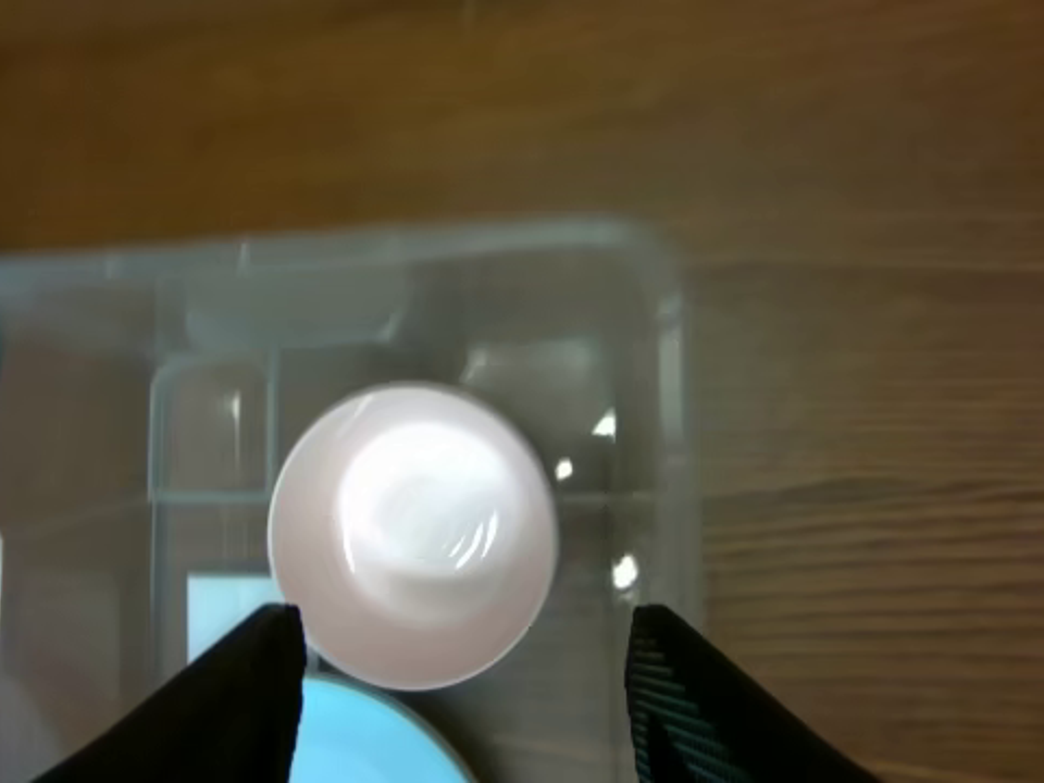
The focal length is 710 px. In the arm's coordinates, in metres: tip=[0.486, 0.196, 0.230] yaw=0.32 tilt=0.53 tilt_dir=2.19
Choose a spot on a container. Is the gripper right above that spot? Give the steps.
Container: pixel (122, 373)
Going straight down, the gripper lands at: (535, 512)
Error right in the picture ≈ -0.210 m
Error up in the picture ≈ 0.061 m
Picture right, in the arm's axes = (cos(yaw), sin(yaw)) = (cos(0.32), sin(0.32)) = (0.949, 0.315)
Picture up, in the arm's axes = (-sin(yaw), cos(yaw)) = (-0.315, 0.949)
Move = error right × picture right + error up × picture up = -0.210 × (0.949, 0.315) + 0.061 × (-0.315, 0.949) = (-0.219, -0.008) m
Goal = tip + move = (0.486, 0.196) + (-0.219, -0.008) = (0.267, 0.188) m
Length of the move = √((-0.219)² + (-0.008)²) = 0.219 m
Lined up (within 0.02 m)? 0.219 ≥ 0.02, so no
